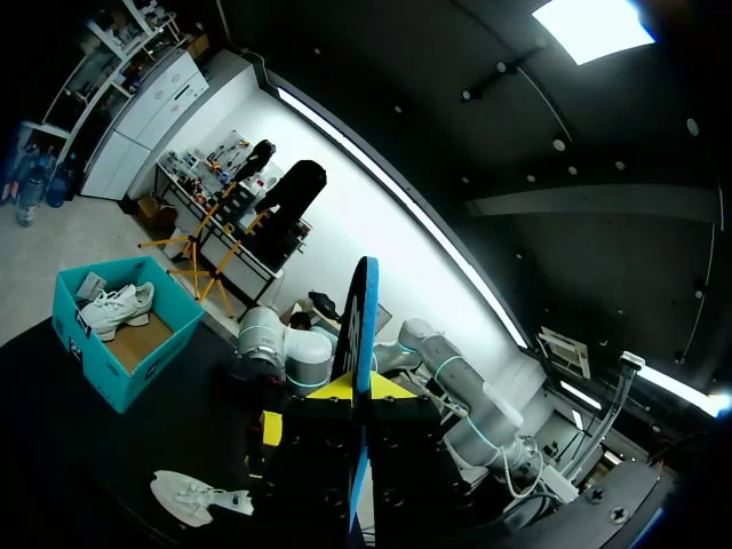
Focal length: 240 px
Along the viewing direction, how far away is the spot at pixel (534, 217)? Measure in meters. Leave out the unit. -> 2.406
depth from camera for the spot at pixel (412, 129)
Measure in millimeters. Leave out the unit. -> 2779
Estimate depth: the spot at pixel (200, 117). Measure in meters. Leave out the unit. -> 2.126
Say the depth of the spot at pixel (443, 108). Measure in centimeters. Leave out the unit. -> 205.5
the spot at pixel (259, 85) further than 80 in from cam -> yes
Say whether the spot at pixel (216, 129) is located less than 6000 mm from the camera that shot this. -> yes
